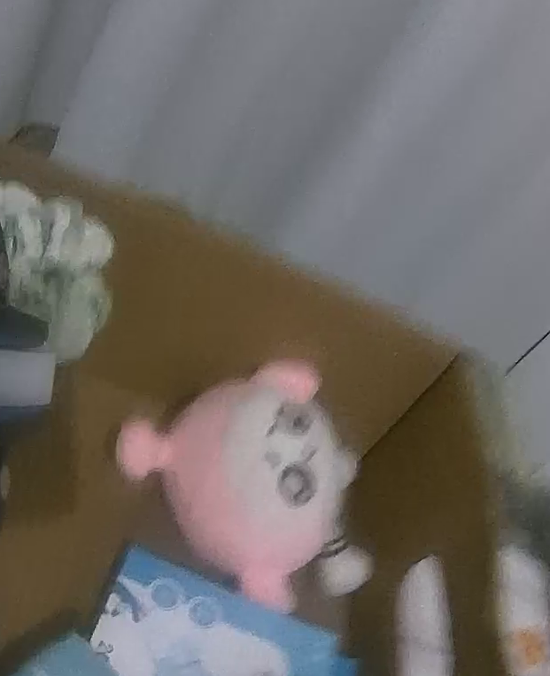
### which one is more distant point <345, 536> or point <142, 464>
point <345, 536>

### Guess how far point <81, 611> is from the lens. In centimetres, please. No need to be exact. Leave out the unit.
25

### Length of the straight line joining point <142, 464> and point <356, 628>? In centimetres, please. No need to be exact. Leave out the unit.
13

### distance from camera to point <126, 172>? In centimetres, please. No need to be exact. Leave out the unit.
116

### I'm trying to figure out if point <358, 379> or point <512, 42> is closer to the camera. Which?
point <358, 379>

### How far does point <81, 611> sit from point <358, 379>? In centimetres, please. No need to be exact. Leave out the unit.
19

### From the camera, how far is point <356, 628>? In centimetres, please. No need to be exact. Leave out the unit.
30

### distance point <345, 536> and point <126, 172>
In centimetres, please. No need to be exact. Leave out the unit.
96

